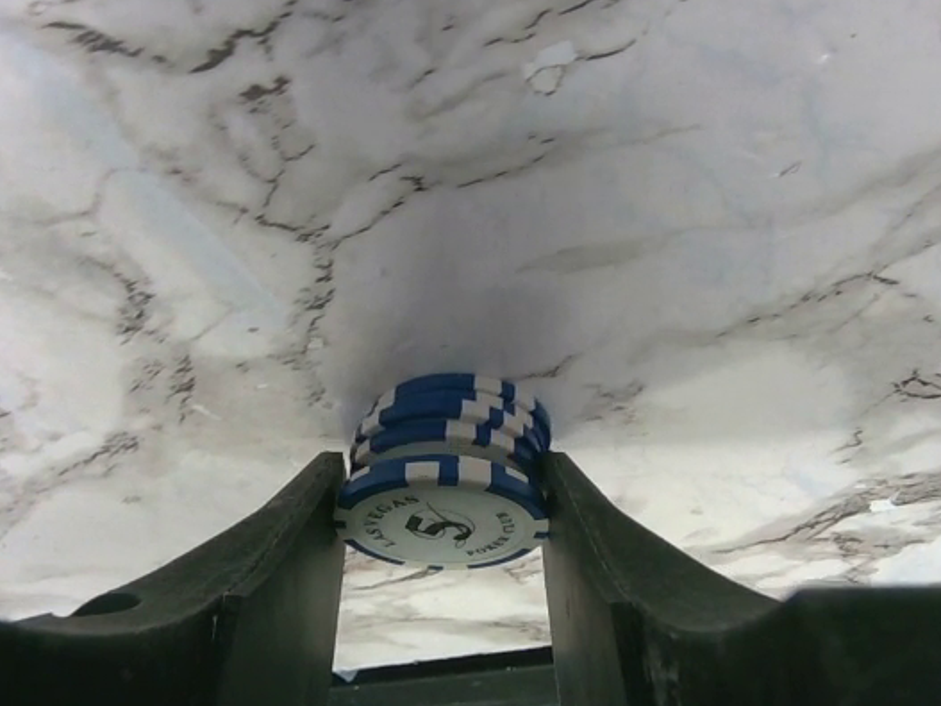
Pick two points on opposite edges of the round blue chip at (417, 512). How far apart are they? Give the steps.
Physical span ≈ 3.8 cm
Opposite edges: (336, 512), (543, 512)
Span in pixels = 543 - 336 = 207 px
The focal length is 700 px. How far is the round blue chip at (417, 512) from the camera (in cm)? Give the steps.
Depth = focal length · physical span / span in pixels = 700 · 3.8 / 207 = 12.9 cm
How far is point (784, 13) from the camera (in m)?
0.08
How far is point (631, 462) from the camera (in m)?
0.16
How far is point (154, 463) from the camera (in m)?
0.17
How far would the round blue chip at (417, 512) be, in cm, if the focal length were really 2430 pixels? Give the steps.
Depth = focal length · physical span / span in pixels = 2430 · 3.8 / 207 = 44.6 cm
